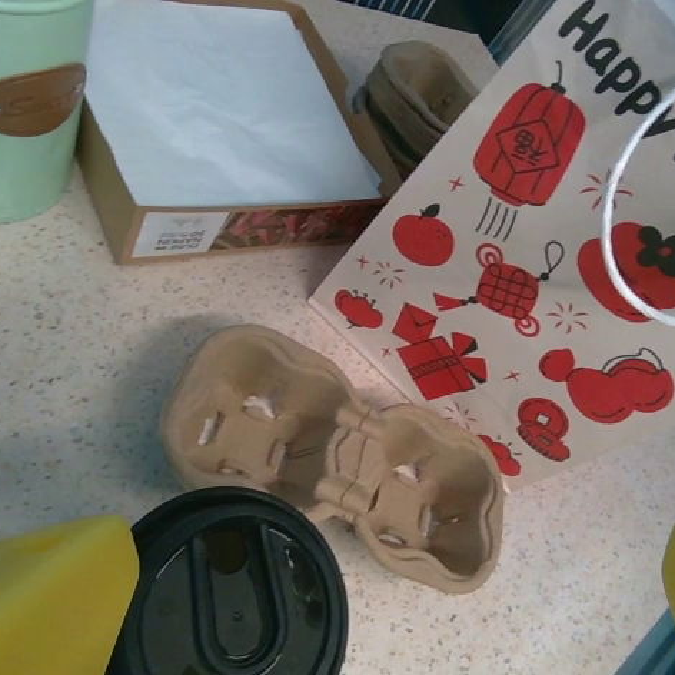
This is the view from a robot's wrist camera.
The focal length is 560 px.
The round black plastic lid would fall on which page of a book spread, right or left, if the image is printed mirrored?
right
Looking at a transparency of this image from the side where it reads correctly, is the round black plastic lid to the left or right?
left
